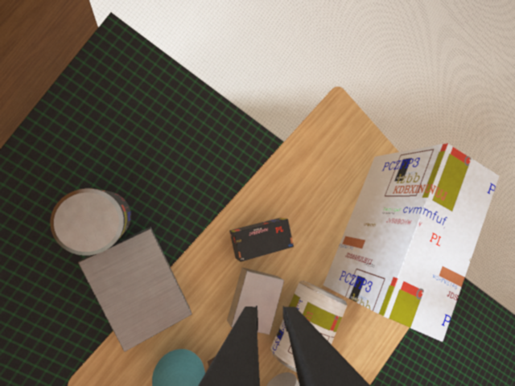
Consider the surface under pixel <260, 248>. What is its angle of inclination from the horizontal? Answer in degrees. 0
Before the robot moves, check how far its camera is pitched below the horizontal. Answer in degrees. 73
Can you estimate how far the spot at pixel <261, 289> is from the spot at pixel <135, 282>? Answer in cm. 16.8
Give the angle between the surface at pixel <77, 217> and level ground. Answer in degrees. 0
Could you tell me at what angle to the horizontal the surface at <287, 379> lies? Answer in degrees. 90
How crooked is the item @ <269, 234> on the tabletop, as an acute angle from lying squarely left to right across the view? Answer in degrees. 12
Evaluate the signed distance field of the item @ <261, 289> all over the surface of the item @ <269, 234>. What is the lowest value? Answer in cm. 1.5
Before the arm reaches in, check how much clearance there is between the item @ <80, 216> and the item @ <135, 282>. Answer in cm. 0.5
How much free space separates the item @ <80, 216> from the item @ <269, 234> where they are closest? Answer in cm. 13.5
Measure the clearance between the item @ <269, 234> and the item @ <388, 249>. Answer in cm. 8.5
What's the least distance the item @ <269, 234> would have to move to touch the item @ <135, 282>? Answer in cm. 8.6
